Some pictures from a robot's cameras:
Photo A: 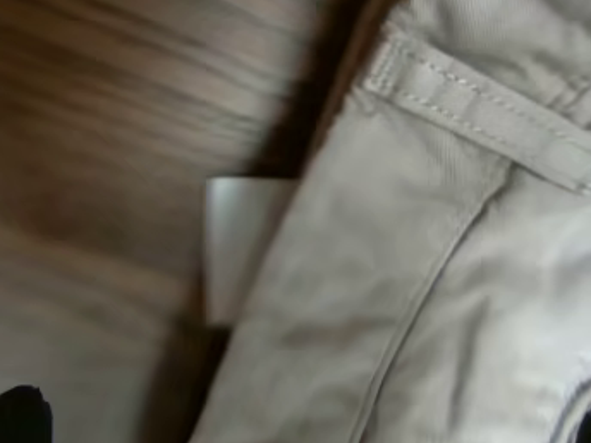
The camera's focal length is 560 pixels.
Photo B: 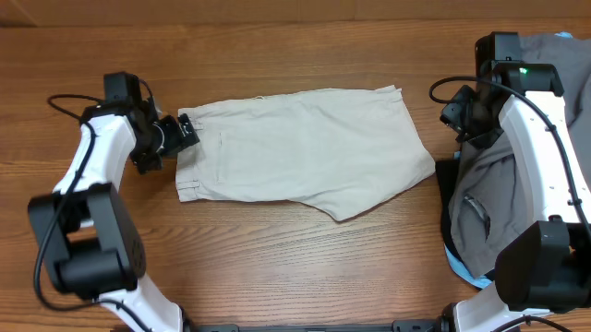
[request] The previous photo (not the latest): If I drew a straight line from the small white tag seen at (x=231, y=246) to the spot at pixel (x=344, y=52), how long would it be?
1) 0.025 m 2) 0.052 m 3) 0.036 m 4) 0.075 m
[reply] 2
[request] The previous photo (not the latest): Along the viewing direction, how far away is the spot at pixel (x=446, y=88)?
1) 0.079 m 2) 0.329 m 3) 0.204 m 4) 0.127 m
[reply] 4
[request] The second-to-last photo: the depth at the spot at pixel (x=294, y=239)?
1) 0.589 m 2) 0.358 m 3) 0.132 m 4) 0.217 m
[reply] 3
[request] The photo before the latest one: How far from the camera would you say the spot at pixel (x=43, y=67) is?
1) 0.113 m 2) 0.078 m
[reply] 1
